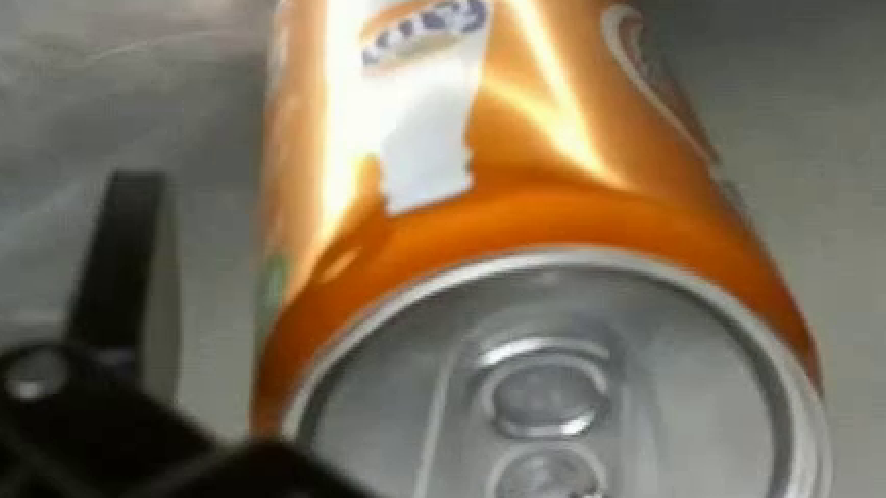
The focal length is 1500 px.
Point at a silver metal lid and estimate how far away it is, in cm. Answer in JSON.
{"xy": [558, 401], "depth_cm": 14.9}
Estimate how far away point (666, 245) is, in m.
0.143
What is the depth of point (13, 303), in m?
0.265
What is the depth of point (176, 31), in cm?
24.4
